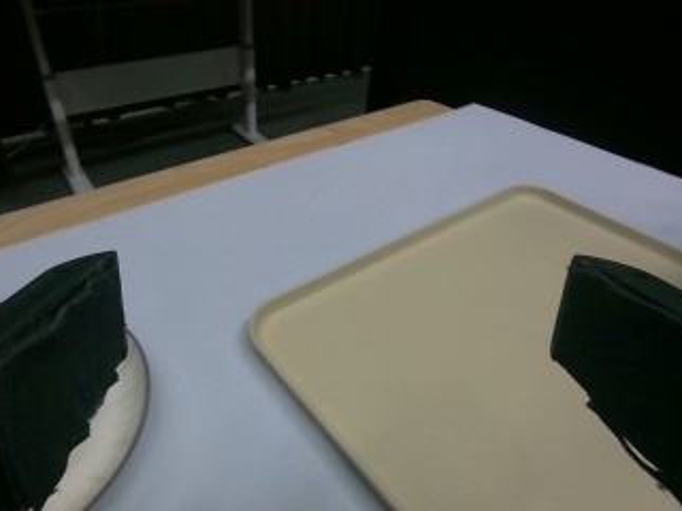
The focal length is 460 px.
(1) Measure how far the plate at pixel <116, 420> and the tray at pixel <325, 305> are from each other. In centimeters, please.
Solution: About 17.1 cm, straight-line.
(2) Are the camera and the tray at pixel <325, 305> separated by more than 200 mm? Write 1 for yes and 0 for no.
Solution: 1
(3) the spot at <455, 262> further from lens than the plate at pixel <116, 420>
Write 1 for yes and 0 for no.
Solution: 1
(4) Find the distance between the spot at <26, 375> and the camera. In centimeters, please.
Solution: The depth is 5.9 cm.
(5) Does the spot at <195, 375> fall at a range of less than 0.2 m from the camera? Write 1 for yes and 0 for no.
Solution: 0
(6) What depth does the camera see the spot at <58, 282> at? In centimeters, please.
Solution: Looks like 7.2 cm.
